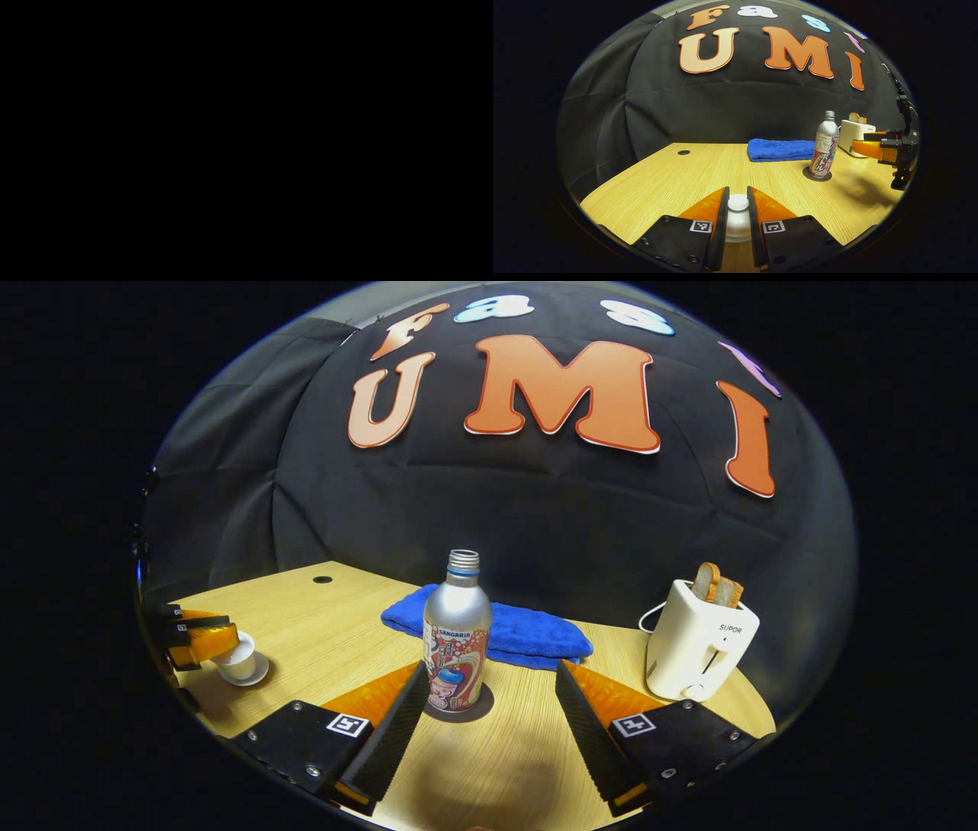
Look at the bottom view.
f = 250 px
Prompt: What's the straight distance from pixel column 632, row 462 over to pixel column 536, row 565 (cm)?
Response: Roughly 25.9cm.

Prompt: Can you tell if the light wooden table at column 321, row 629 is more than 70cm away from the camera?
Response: No.

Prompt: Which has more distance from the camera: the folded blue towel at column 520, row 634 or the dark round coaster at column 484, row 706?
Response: The folded blue towel.

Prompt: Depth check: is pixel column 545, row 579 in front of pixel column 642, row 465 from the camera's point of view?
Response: No.

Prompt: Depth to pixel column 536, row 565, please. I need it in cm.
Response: Roughly 42.5cm.

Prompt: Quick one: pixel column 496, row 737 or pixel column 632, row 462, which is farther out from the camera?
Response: Pixel column 632, row 462.

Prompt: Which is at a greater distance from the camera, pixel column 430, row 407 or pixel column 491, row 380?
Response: Pixel column 430, row 407.

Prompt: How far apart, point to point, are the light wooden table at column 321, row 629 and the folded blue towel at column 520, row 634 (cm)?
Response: Roughly 30.4cm.

